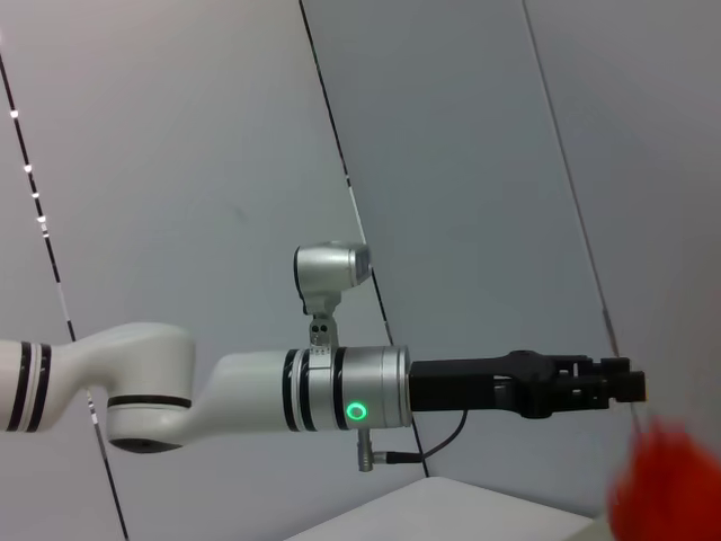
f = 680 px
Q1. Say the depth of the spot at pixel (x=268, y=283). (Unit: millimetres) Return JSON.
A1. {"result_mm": 917}

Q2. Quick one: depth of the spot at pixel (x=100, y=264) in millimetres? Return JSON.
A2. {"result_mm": 831}

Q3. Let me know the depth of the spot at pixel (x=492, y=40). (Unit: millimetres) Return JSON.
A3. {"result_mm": 684}

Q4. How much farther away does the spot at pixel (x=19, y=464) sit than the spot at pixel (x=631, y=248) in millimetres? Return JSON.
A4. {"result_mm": 174}

